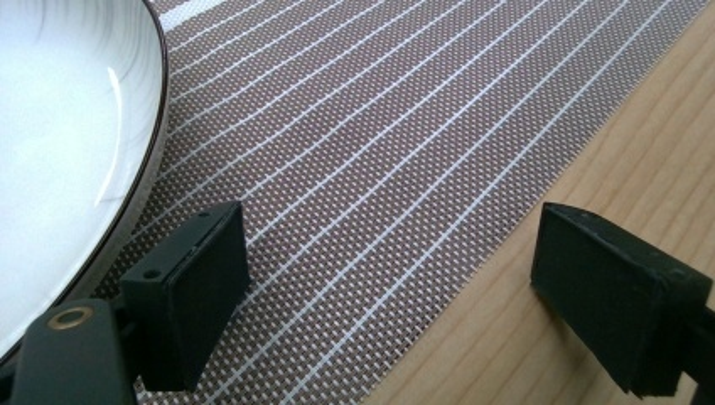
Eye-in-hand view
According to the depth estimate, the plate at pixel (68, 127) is 118 mm from the camera.
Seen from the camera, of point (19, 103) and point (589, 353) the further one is point (19, 103).
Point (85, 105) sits 121 mm from the camera.
